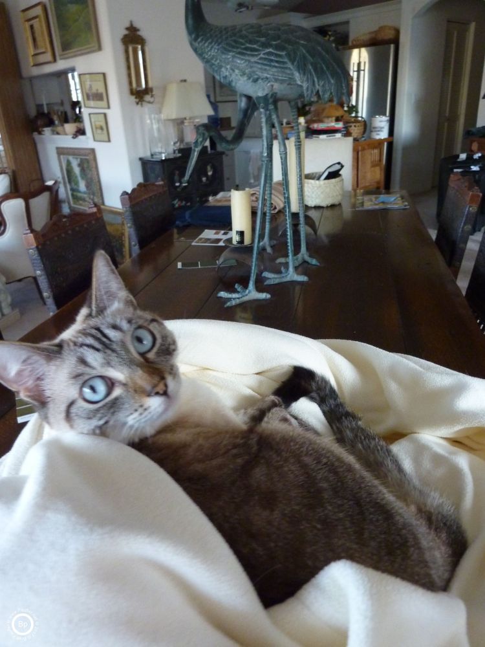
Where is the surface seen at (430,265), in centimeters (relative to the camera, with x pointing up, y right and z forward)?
(17, 56, 129)

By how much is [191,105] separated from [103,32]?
82cm

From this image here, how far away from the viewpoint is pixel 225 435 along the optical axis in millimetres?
628

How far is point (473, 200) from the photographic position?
1377 millimetres

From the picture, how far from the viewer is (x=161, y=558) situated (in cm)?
39

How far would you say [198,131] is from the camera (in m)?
1.10

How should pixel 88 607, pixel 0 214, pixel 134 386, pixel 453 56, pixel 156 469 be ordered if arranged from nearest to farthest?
pixel 88 607 < pixel 156 469 < pixel 134 386 < pixel 0 214 < pixel 453 56

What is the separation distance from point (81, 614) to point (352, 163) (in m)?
2.87

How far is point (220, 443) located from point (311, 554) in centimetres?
19

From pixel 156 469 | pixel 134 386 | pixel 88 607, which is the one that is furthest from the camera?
pixel 134 386

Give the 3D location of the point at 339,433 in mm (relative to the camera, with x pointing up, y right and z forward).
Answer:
(-171, 152, 683)

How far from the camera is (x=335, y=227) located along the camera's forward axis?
1737 mm

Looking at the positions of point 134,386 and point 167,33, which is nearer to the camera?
point 134,386

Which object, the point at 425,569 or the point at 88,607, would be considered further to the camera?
the point at 425,569

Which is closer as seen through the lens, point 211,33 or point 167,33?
point 211,33

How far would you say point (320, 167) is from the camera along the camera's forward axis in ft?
8.25

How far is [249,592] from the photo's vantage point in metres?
0.40

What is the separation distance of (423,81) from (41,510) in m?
6.34

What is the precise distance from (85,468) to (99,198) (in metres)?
4.10

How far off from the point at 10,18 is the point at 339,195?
13.8ft

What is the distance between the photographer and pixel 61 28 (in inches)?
147

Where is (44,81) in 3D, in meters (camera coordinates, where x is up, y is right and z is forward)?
(2.64, -2.15, 4.76)

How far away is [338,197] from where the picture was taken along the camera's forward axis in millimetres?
2031
